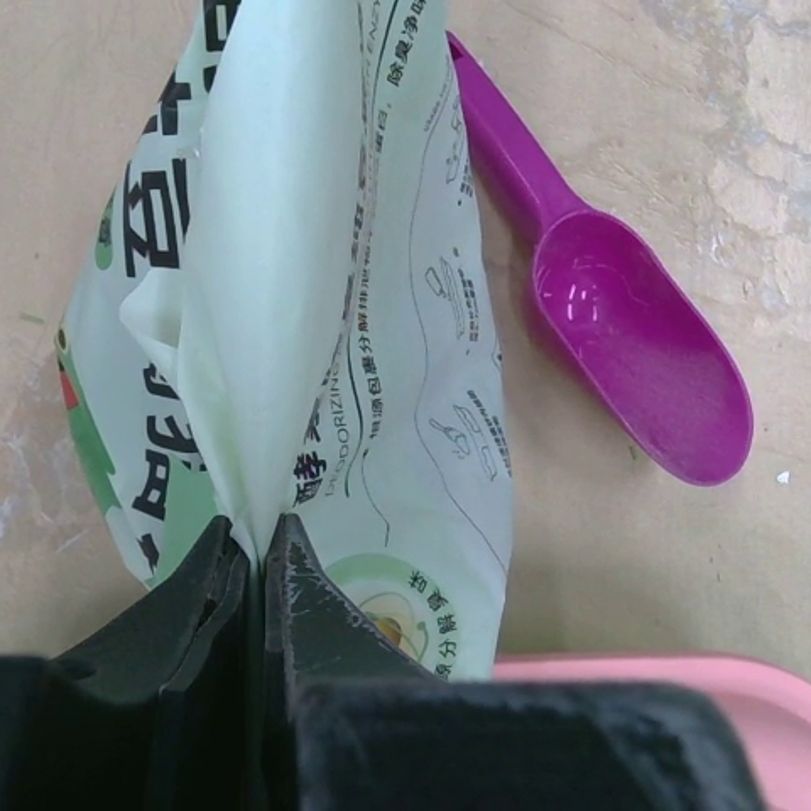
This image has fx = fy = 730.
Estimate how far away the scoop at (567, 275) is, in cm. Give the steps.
Physical size ~ 5.8 cm
Endpoints: (524, 313), (626, 225)
Size in pixels = sqrt((626 - 524)**2 + (313 - 225)**2) = 135 px
Depth = focal length * physical size / size in pixels = 730 * 5.8 / 135 = 31.4 cm
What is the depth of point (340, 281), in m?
0.143
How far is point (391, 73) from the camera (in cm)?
17.8
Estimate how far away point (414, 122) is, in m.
0.192
